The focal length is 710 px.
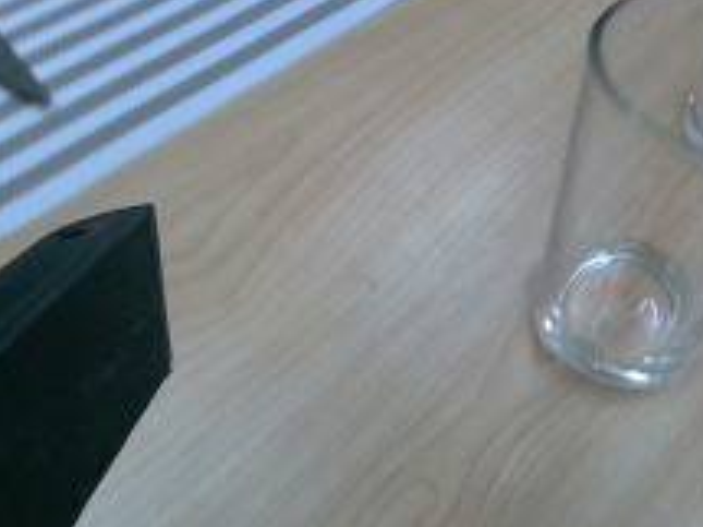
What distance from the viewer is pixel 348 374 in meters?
0.235

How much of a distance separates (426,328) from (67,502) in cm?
17.4

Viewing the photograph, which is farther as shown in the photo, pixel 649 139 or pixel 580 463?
pixel 580 463

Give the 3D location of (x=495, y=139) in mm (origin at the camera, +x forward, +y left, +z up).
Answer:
(291, -61, 52)

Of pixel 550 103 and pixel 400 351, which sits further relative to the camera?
pixel 550 103

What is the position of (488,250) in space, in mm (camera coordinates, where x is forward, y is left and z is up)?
(259, -51, 5)

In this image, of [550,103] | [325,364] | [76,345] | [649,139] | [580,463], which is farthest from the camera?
[550,103]

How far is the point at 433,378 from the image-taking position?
9.14 inches

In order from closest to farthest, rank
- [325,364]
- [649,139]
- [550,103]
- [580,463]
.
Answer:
[649,139]
[580,463]
[325,364]
[550,103]

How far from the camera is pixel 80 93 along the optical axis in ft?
1.053

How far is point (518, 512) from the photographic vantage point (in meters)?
0.207

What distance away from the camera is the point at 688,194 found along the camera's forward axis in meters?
0.143

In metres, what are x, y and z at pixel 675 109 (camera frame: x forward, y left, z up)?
(0.192, -0.093, 0.044)

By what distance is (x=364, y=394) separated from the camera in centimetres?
23.1

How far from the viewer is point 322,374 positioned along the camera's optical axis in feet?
0.773

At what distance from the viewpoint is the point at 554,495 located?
208 millimetres

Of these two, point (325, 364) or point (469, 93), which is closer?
point (325, 364)

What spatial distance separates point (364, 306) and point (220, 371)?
0.171 ft

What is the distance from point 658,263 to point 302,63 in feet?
0.685

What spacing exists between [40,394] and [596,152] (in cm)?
12.8

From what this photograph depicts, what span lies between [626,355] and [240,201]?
0.505 feet

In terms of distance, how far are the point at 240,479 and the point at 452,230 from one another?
114mm

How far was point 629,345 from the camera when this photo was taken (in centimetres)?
19.9
